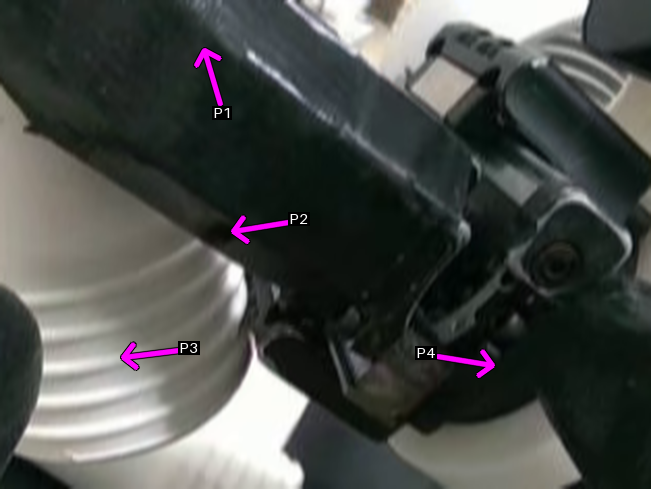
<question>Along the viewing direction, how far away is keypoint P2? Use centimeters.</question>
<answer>8.8 cm</answer>
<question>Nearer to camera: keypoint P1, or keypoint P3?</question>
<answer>keypoint P1</answer>
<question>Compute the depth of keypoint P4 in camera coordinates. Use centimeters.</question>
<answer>12.0 cm</answer>
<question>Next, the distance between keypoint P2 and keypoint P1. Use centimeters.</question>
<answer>1.9 cm</answer>
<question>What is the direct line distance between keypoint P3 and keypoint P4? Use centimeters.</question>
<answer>5.2 cm</answer>
